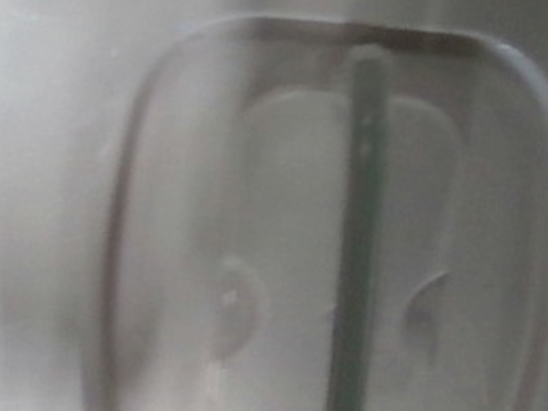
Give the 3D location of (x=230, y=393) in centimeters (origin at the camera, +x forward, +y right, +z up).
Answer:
(19.3, -1.0, -4.4)

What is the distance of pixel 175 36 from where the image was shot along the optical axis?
0.560ft

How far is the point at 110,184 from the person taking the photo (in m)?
0.177

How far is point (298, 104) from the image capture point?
0.176 m

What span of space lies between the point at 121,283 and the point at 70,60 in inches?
1.99

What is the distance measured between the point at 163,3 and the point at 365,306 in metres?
0.080

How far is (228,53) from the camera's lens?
0.173 m

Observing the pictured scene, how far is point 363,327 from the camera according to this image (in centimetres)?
18.7

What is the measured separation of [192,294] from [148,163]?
0.032 meters

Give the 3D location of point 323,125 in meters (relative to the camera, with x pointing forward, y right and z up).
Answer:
(0.178, 0.011, 0.018)

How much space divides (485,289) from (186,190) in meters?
0.075

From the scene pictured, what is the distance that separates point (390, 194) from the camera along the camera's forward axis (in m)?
0.185

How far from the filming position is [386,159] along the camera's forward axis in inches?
7.15

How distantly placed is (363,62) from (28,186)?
0.077 m

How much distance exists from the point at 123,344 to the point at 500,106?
10.1 cm

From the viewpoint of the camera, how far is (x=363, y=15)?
17.4 cm

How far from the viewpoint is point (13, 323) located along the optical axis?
0.184 meters

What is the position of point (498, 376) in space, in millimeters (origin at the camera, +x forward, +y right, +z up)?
(202, 55, -41)
